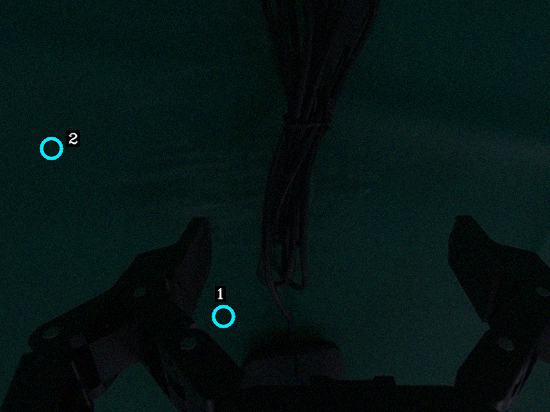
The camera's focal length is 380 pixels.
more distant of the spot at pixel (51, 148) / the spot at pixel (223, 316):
the spot at pixel (223, 316)
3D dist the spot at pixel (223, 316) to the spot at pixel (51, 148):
0.10 m
